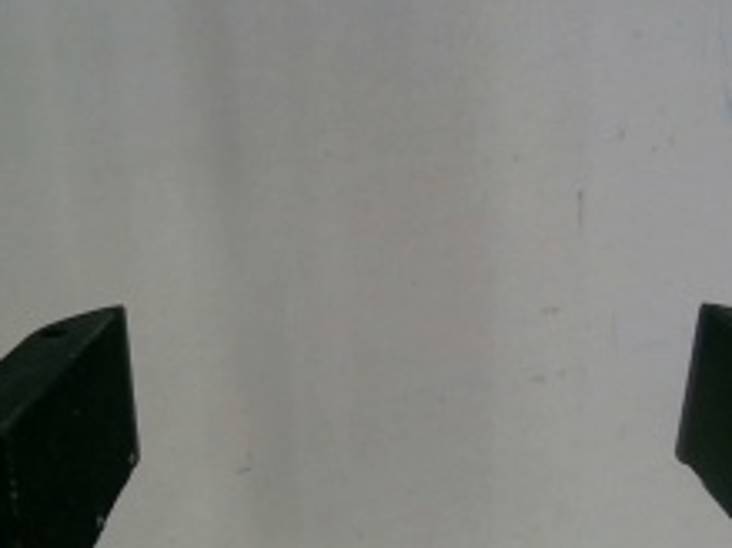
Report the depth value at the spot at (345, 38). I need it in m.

Approximately 0.247 m.

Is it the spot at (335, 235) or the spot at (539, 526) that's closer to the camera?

The spot at (335, 235).

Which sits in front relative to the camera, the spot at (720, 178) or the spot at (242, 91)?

The spot at (242, 91).

